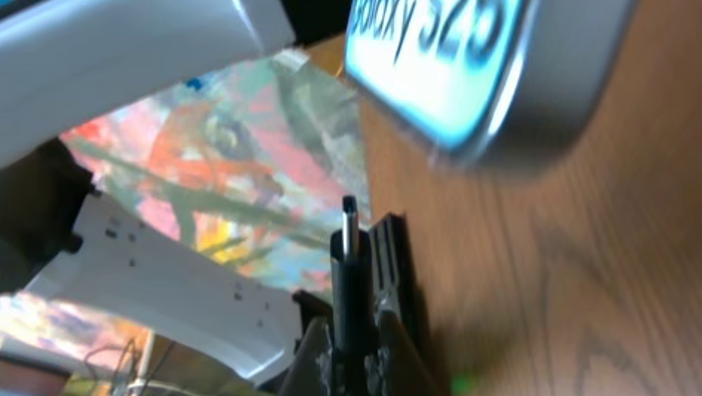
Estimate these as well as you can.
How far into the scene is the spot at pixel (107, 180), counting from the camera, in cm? It's about 108 cm away.
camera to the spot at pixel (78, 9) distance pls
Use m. 0.20 m from the camera.
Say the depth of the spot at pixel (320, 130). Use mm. Around 999 mm.
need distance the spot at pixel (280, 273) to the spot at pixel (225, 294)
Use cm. Close to 102 cm.
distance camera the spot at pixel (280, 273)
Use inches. The camera is 54 in from the spot at pixel (280, 273).
